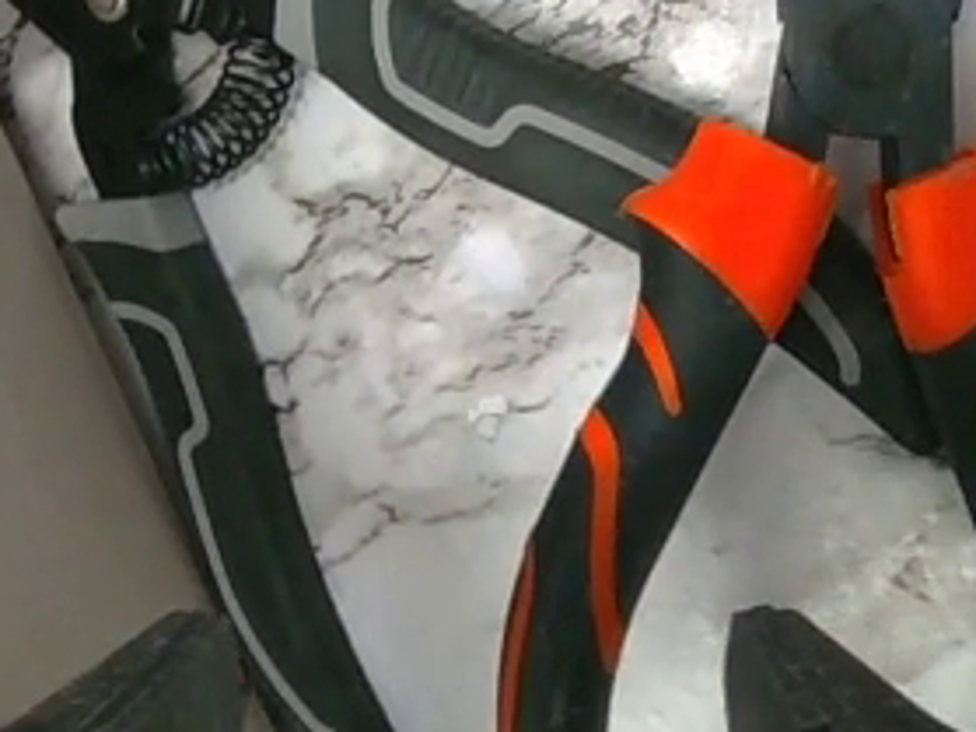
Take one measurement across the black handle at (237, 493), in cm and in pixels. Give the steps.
True span ~ 1.9 cm
Edge pixels: (181, 517), (288, 473)
Span in pixels = sqrt((288 - 181)**2 + (517 - 473)**2) = 116 px
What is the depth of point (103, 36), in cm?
19.7
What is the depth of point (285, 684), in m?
0.221
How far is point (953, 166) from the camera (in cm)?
14.2
